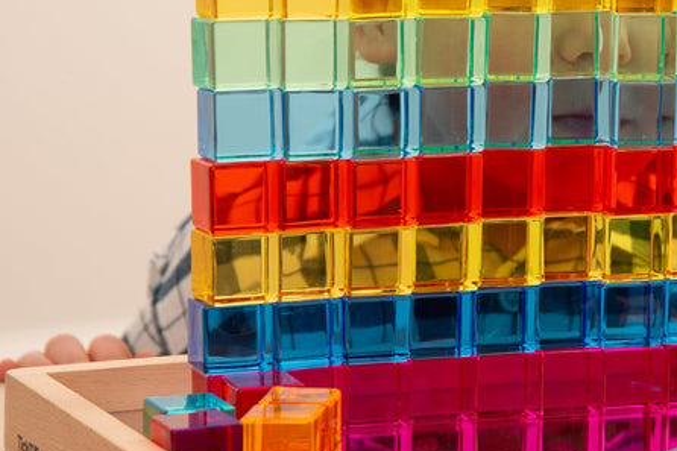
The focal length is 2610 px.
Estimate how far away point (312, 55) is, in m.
0.77
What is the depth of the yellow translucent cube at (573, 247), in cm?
80.6
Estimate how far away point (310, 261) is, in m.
0.78
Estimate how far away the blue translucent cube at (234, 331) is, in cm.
77.1
